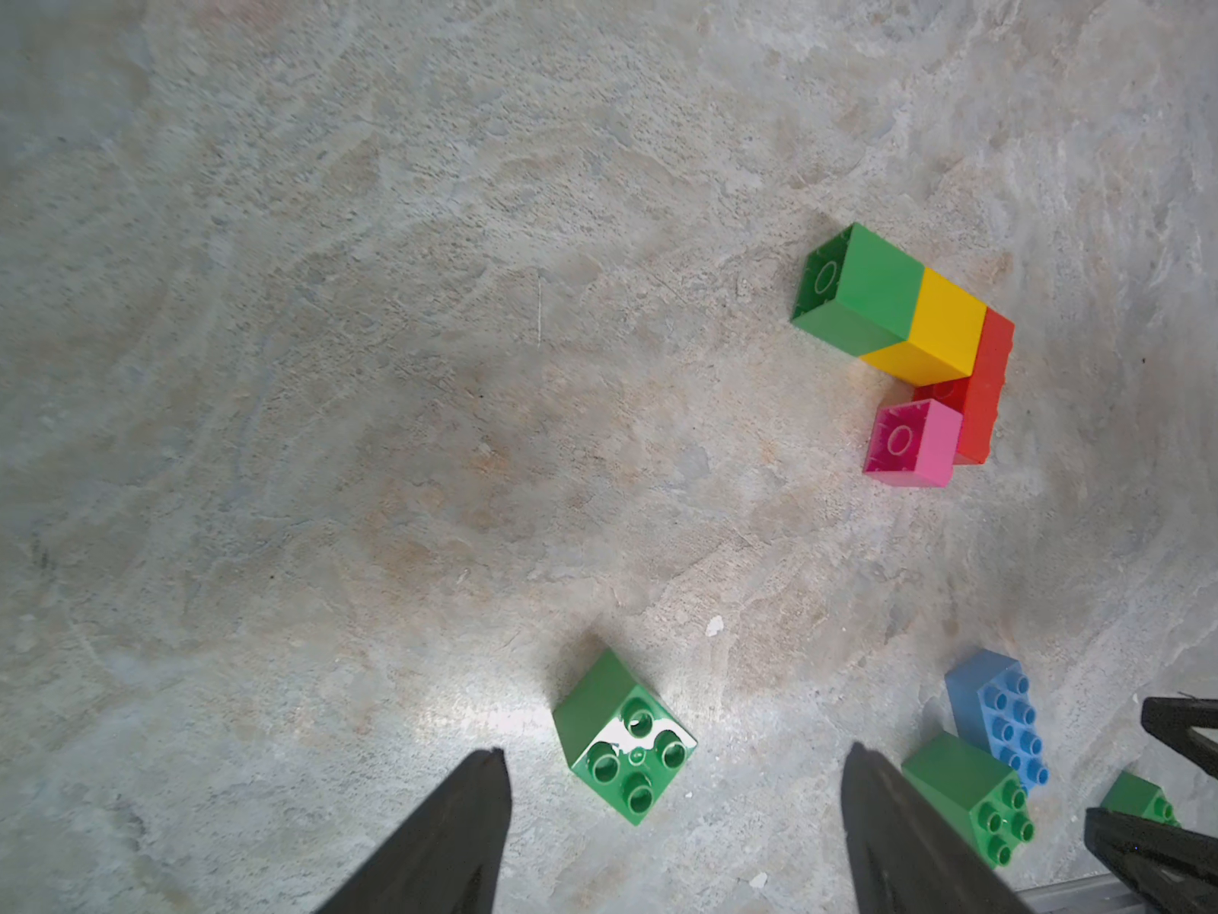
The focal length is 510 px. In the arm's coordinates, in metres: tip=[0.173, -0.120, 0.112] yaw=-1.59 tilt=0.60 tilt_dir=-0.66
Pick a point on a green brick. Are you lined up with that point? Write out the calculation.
Green brick: at (628, 745)
Going straight down, the gripper lands at: (572, 628)
Gap right in the image ~ 0.011 m
Gap up in the image ~ -0.027 m
Image right, in the arm's axes = (cos(yaw), sin(yaw)) = (cos(-1.59), sin(-1.59)) = (-0.019, -1.000)
Image up, in the arm's axes = (-sin(yaw), cos(yaw)) = (1.000, -0.019)
Move = gap right * image right + gap up * image up = 0.011 * (-0.019, -1.000) + (-0.027) * (1.000, -0.019) = (-0.027, -0.010) m
Goal = tip + move = (0.173, -0.120) + (-0.027, -0.010) = (0.146, -0.130) m
Length of the move = sqrt((-0.027)**2 + (-0.010)**2) = 0.029 m
Lined up (within 0.02 m)? 0.029 >= 0.02, so no
